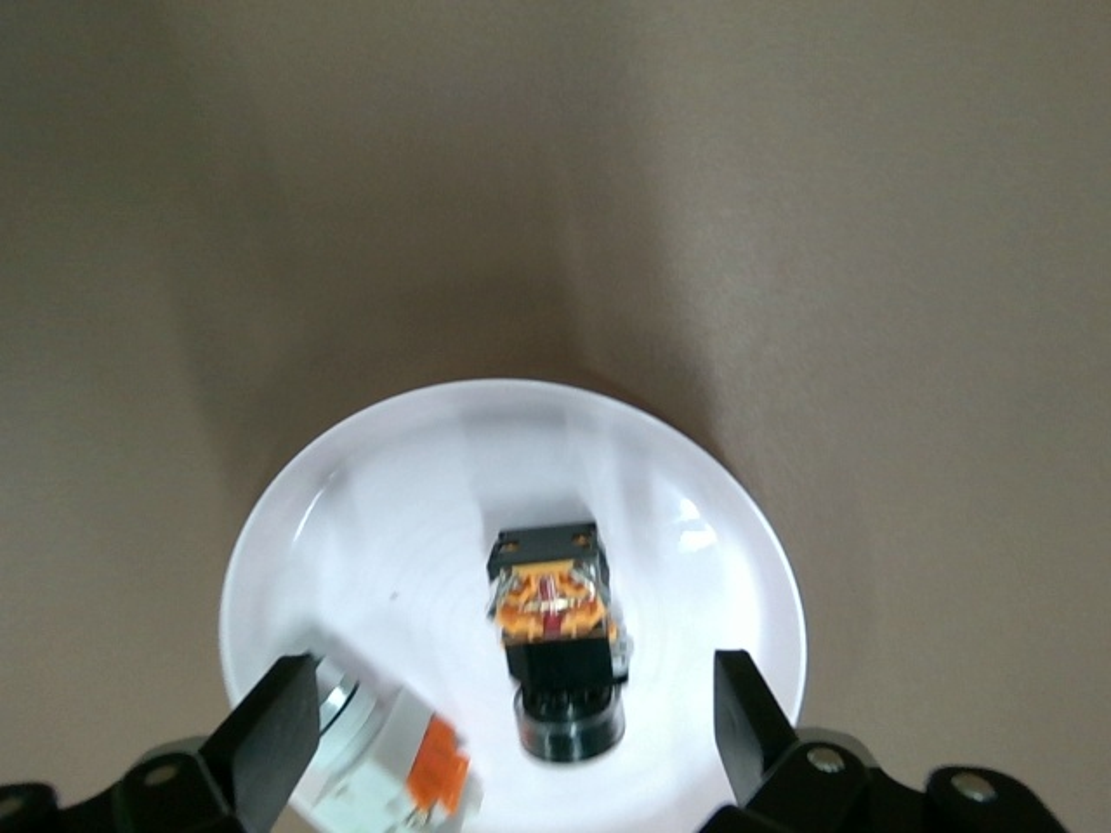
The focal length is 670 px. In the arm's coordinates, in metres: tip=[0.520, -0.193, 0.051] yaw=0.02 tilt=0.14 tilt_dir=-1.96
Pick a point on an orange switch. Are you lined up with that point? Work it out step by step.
Orange switch: at (556, 608)
Going straight down, the gripper lands at: (526, 601)
Gap right in the picture: about 0.008 m
Gap up in the picture: about -0.002 m
Picture right, in the arm's axes = (cos(yaw), sin(yaw)) = (cos(0.02), sin(0.02)) = (1.000, 0.020)
Picture up, in the arm's axes = (-sin(yaw), cos(yaw)) = (-0.020, 1.000)
Move = gap right * picture right + gap up * picture up = 0.008 * (1.000, 0.020) + (-0.002) * (-0.020, 1.000) = (0.008, -0.002) m
Goal = tip + move = (0.520, -0.193) + (0.008, -0.002) = (0.528, -0.195) m
Length of the move = sqrt(0.008^2 + (-0.002)^2) = 0.008 m
Lined up (within 0.02 m)? 0.008 < 0.02, so yes
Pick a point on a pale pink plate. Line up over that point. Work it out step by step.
Pale pink plate: at (729, 556)
Going straight down, the gripper lands at: (526, 601)
Gap right in the picture: about 0.062 m
Gap up in the picture: about 0.004 m
Picture right, in the arm's axes = (cos(yaw), sin(yaw)) = (cos(0.02), sin(0.02)) = (1.000, 0.020)
Picture up, in the arm's axes = (-sin(yaw), cos(yaw)) = (-0.020, 1.000)
Move = gap right * picture right + gap up * picture up = 0.062 * (1.000, 0.020) + 0.004 * (-0.020, 1.000) = (0.062, 0.005) m
Goal = tip + move = (0.520, -0.193) + (0.062, 0.005) = (0.582, -0.188) m
Length of the move = sqrt(0.062^2 + 0.005^2) = 0.062 m
Lined up already (within 0.02 m)? 0.062 >= 0.02, so no
